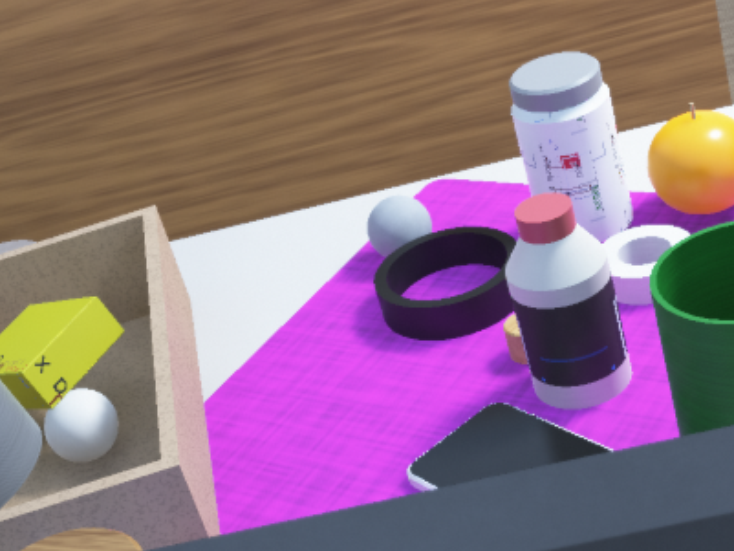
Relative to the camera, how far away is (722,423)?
2.234ft

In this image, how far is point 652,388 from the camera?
2.629 feet

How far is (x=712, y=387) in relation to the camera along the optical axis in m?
0.672

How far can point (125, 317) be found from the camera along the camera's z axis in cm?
100.8

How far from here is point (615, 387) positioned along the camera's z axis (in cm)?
80.2

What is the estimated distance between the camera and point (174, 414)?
76.0 cm

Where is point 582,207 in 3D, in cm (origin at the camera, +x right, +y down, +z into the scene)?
(13.2, -4.1, 91.9)

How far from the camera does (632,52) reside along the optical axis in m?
1.293

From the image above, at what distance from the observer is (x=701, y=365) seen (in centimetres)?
66.9

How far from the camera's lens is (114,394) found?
934 mm

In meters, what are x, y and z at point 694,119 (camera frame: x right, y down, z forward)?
(0.200, -0.095, 0.916)

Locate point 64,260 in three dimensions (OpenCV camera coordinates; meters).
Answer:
(-0.199, -0.010, 0.981)
